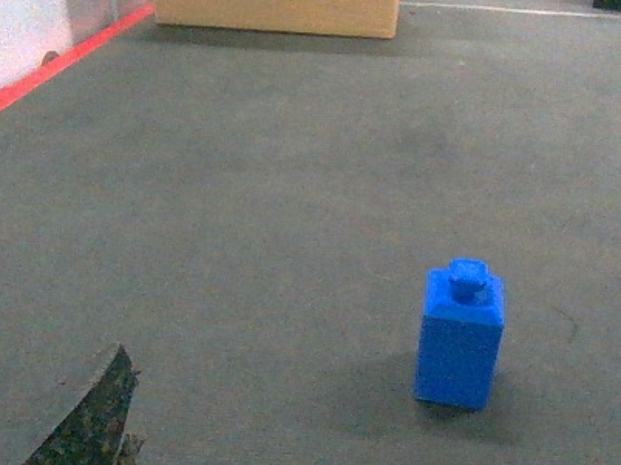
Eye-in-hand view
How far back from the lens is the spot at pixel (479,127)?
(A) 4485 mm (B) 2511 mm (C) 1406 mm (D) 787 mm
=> (D)
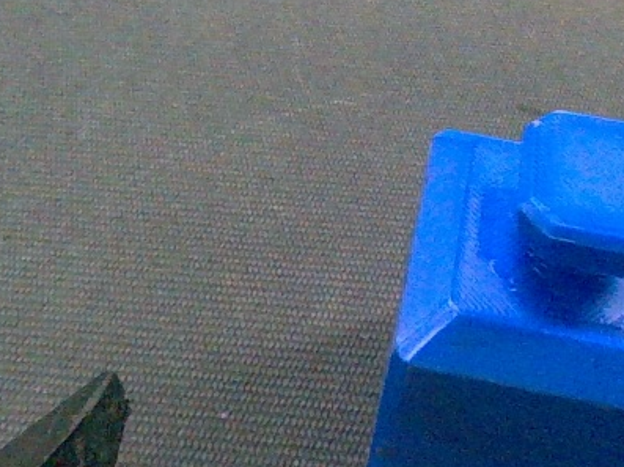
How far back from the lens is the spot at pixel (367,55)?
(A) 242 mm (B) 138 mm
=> (A)
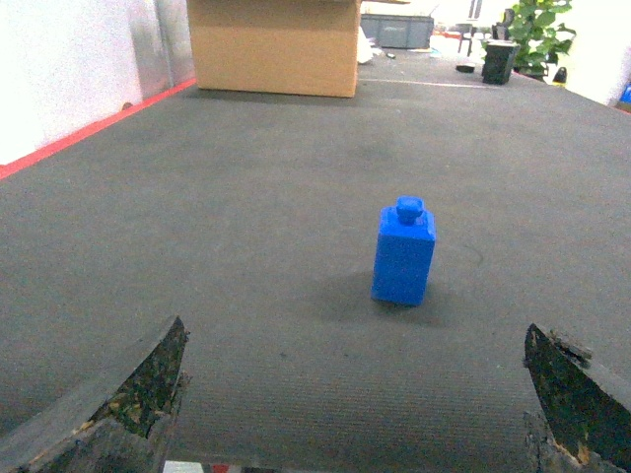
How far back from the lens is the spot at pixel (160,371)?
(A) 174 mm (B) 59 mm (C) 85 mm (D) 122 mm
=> (C)
